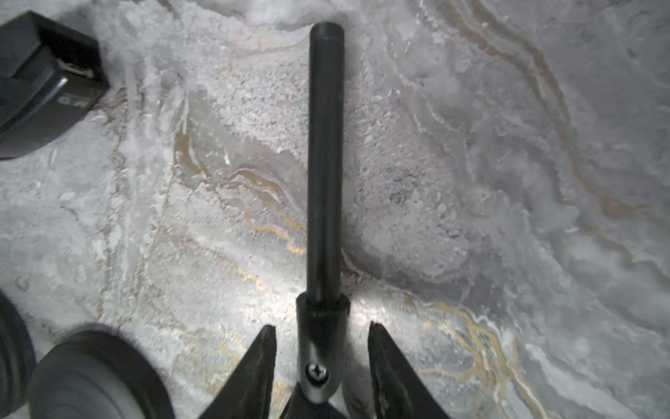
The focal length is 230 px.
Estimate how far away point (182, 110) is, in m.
0.134
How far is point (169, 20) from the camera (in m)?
0.130
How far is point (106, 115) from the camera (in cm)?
14.6
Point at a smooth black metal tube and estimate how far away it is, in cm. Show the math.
Position in the image: (326, 35)
Edges: (308, 162), (341, 163)
Span in pixels = sqrt((341 - 308)^2 + (163 - 162)^2) = 33 px
Physical span: about 1.5 cm
Distance = focal length * physical span / span in pixels = 230 * 1.5 / 33 = 10.5 cm
